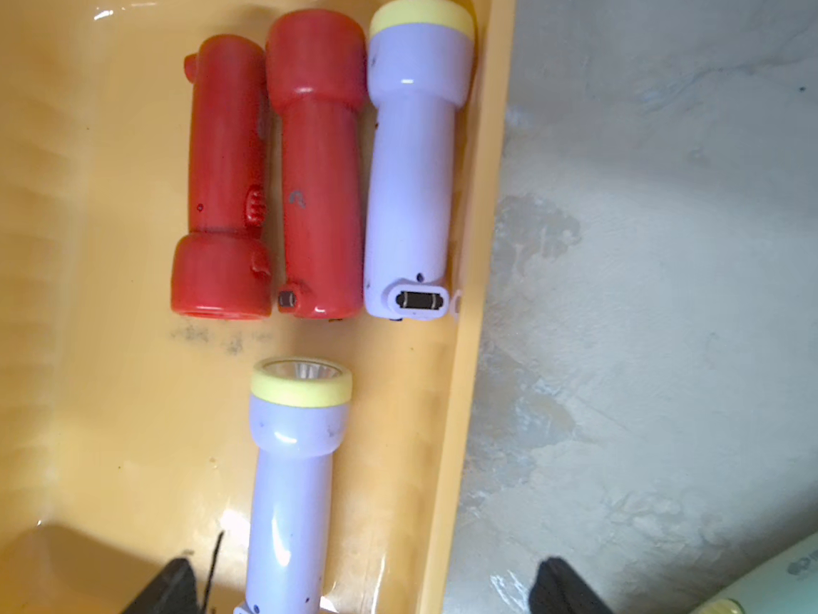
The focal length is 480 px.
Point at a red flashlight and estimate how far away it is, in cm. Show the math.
Pixel: (221, 179)
Opposite edges: (220, 318), (227, 35)
Size in the image = √((227 − 220)² + (318 − 35)²) = 283 px
Physical size ≈ 12.2 cm
Depth = focal length × physical size ÷ size in the image = 480 × 12.2 ÷ 283 = 20.7 cm
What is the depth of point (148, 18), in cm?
26.8
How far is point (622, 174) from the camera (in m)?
0.220
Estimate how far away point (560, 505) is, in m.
0.227
